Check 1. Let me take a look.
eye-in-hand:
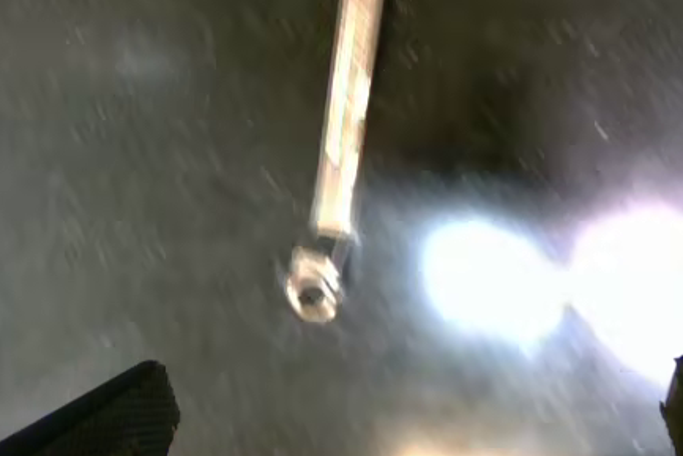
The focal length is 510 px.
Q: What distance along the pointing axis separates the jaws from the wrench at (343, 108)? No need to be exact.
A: 11 cm along the approach axis.
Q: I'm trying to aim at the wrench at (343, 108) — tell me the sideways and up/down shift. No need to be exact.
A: 3 cm to the left and 2 cm up to line up with the wrench at (343, 108).
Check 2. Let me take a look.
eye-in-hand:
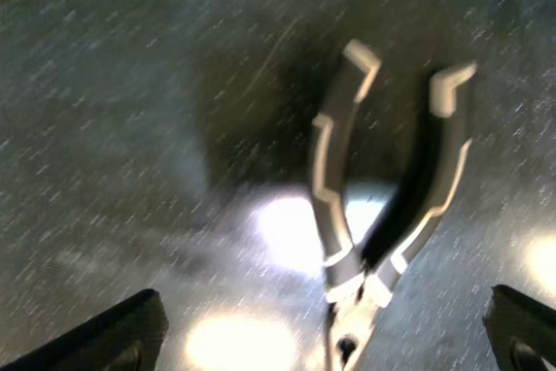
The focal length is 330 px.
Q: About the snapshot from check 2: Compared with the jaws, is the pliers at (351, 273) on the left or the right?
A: The pliers at (351, 273)? right.
